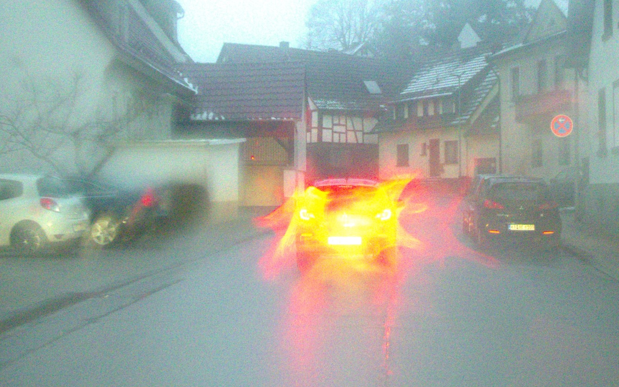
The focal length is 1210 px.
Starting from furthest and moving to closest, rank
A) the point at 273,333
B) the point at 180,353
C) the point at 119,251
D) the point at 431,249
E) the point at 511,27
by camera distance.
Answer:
the point at 511,27 → the point at 119,251 → the point at 431,249 → the point at 273,333 → the point at 180,353

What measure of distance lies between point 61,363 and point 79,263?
1064 cm

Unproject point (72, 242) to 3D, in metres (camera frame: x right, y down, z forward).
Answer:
(-4.08, 0.84, 20.94)

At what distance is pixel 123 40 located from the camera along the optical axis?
33.9 meters

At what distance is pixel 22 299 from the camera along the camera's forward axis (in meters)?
13.6

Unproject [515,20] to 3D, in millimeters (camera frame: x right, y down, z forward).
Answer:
(5644, -4712, 33119)

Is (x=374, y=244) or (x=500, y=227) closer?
(x=374, y=244)

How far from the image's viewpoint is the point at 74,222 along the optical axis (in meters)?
20.9

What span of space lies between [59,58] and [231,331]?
2376 cm

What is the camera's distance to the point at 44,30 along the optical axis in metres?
33.9

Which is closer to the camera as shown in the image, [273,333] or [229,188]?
[273,333]

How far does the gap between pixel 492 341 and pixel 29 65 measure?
82.3ft

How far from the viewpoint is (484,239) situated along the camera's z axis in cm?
2447

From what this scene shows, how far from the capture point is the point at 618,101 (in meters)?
29.1

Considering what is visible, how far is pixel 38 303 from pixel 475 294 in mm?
5604

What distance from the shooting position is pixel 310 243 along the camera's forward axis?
1876cm

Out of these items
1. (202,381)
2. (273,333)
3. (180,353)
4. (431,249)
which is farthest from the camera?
(431,249)

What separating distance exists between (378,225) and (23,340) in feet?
27.4

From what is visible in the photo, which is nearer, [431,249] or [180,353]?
[180,353]

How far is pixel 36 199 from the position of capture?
823 inches

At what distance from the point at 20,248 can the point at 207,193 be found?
10303 millimetres

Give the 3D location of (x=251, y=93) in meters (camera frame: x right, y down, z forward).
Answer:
(-2.23, -3.81, 46.58)

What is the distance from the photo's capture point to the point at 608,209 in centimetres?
3057
